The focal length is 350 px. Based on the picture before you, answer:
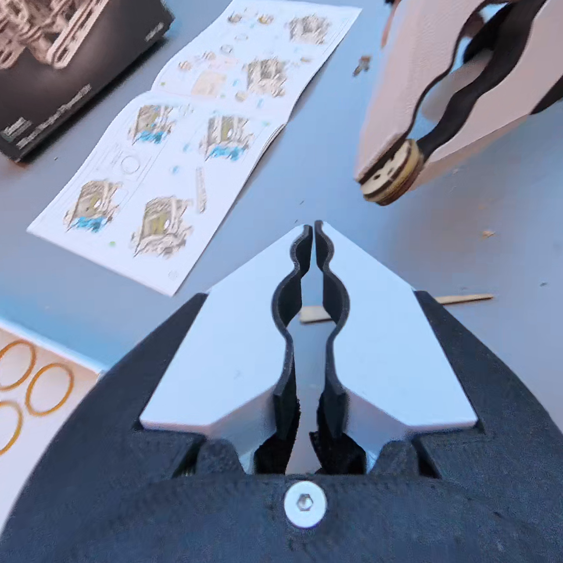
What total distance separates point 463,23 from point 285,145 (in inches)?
6.34

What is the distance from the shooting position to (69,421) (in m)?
0.072

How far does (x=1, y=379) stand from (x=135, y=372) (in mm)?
202

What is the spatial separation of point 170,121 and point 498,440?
0.995 feet

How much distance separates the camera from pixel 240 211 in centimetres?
24.3

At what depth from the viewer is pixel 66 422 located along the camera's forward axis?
0.072 m

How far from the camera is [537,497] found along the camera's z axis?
0.053 meters

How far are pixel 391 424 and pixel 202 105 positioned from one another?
0.299 metres

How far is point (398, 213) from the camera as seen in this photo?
0.698 ft

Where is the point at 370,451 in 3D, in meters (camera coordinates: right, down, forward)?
(0.019, 0.034, 0.073)

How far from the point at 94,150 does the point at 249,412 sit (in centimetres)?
30.0

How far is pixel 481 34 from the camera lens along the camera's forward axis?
0.449ft

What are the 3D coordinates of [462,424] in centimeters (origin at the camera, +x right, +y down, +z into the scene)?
(3.3, 2.6, 6.3)

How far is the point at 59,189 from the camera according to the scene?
292mm

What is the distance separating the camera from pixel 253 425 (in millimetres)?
73

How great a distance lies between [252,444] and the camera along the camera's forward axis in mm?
78

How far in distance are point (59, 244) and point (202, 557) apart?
268mm

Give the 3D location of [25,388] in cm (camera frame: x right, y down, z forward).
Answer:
(-14.3, 5.9, 22.3)
